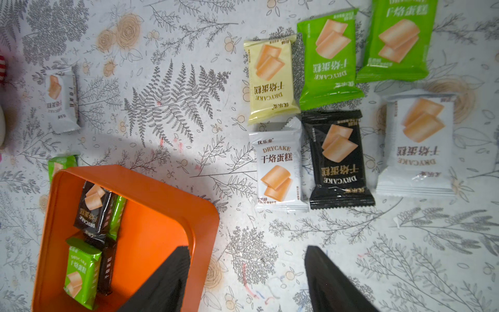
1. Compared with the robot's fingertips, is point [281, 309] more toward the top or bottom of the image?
bottom
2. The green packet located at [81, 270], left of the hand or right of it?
left
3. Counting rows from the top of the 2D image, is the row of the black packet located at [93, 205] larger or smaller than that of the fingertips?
smaller
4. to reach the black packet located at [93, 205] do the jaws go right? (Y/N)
N
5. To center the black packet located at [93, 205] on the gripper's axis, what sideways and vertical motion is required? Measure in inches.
left by 7.5 inches; down by 2.3 inches
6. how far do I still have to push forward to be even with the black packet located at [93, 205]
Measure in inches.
~4.1 inches
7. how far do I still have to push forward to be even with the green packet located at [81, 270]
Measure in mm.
~72 millimeters
